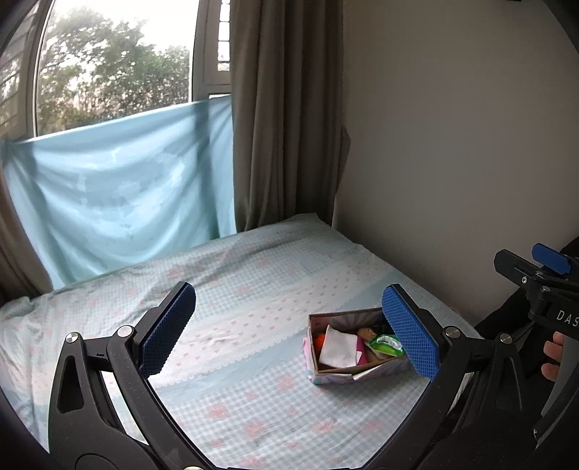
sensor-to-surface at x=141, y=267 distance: 75.7 cm
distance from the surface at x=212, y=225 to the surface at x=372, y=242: 80.8 cm
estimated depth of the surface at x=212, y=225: 109.9 cm
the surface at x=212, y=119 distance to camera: 86.3 cm
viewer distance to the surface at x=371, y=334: 53.9 cm
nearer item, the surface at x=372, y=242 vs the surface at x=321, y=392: The surface at x=321, y=392
